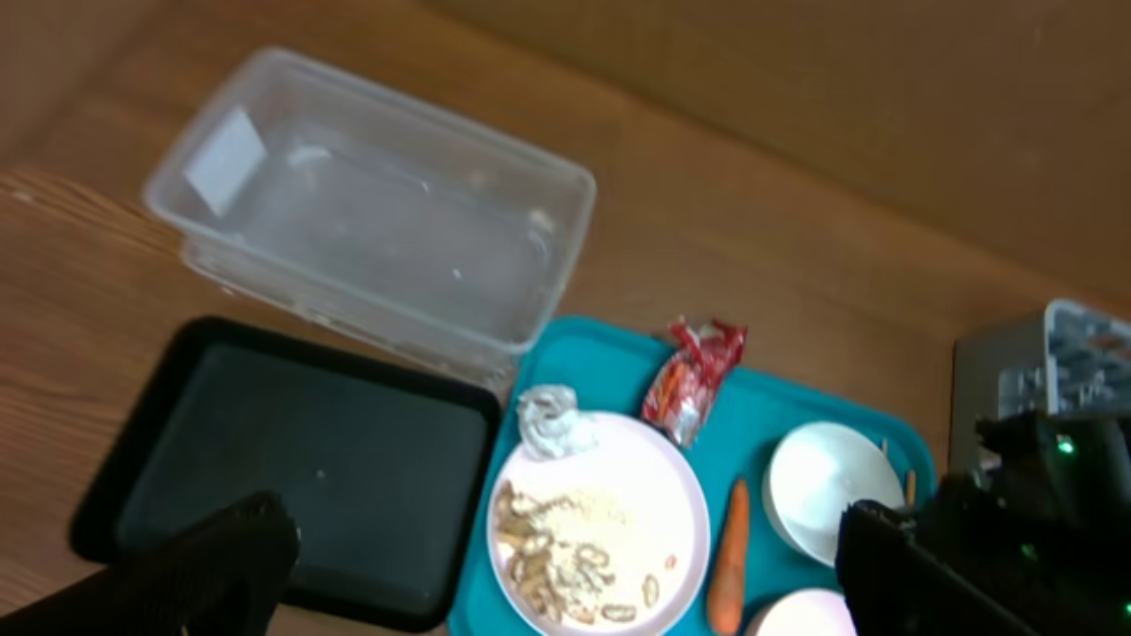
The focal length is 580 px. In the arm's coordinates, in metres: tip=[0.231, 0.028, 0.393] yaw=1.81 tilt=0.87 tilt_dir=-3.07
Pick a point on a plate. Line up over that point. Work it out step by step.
Plate: at (638, 469)
Spot straight below the gripper: (460, 552)
Offset right in the picture ≈ 0.148 m
Offset up in the picture ≈ 0.071 m
Picture right, in the arm's axes = (cos(yaw), sin(yaw)) = (cos(1.81), sin(1.81)) = (-0.237, 0.972)
Picture up, in the arm's axes = (-sin(yaw), cos(yaw)) = (-0.972, -0.237)
Move = offset right × picture right + offset up × picture up = 0.148 × (-0.237, 0.972) + 0.071 × (-0.972, -0.237) = (-0.104, 0.127) m
Goal = tip + move = (0.231, 0.028) + (-0.104, 0.127) = (0.127, 0.155) m
Distance to move = √((-0.104)² + 0.127²) = 0.164 m
Lined up before the move (within 0.02 m)? 0.164 ≥ 0.02, so no
